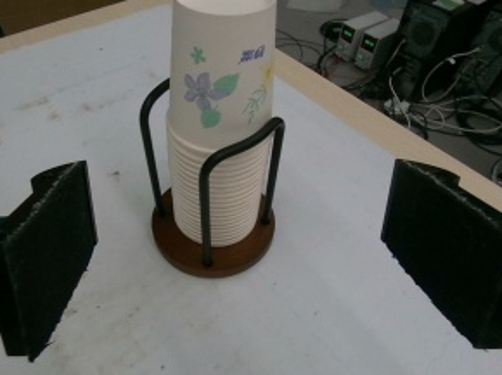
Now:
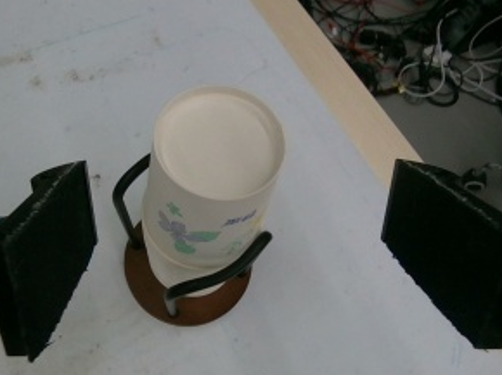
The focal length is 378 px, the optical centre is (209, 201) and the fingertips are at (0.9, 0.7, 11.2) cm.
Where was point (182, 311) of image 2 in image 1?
[216, 262]
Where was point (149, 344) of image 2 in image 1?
[189, 299]
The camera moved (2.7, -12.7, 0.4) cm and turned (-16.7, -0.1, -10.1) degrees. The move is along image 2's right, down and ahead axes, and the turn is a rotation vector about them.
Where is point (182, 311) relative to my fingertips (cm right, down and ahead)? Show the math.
In image 1: (216, 262)
Lens distortion: small
Corrected for the turn = (216, 262) rotated by (16.7, 0.1, 10.1) degrees = (216, 152)
Shift in y = 152 - 311 = -159 px
Pixels from centre = 152 - 201 = -49 px
Depth = (focal length * move down - pixels from centre * move ahead) / shift = (378 * (-12.7) - (-49) * 0.4) / (-159) = (-4800.6 - (-19.6)) / (-159) = -4781 / (-159) = 30.1 cm
Right of the camera = (x - centre x) * depth / focal length = (182 - 209) * 30.1 / 378 = -2.1 cm
Down from the camera = (y - centre y) * depth / focal length = (311 - 201) * 30.1 / 378 = 8.8 cm
Offset = (right, down, depth) - fingertips = (-2.1, 8.8, 30.1) - (0.9, 0.7, 11.2) = (-3.0, 8.1, 18.9) cm
Between the fingers? no
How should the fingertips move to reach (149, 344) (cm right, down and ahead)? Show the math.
In image 1: (189, 299)
Lens distortion: small
Corrected for the turn = (189, 299) rotated by (16.7, 0.1, 10.1) degrees = (183, 182)
Shift in y = 182 - 344 = -162 px
Pixels from centre = 182 - 201 = -19 px
Depth = (focal length * move down - pixels from centre * move ahead) / shift = (378 * (-12.7) - (-19) * 0.4) / (-162) = (-4800.6 - (-7.6)) / (-162) = -4793 / (-162) = 29.6 cm
Right of the camera = (x - centre x) * depth / focal length = (149 - 209) * 29.6 / 378 = -4.7 cm
Down from the camera = (y - centre y) * depth / focal length = (344 - 201) * 29.6 / 378 = 11.2 cm
Offset = (right, down, depth) - fingertips = (-4.7, 11.2, 29.6) - (0.9, 0.7, 11.2) = (-5.6, 10.5, 18.4) cm
Between the fingers? no
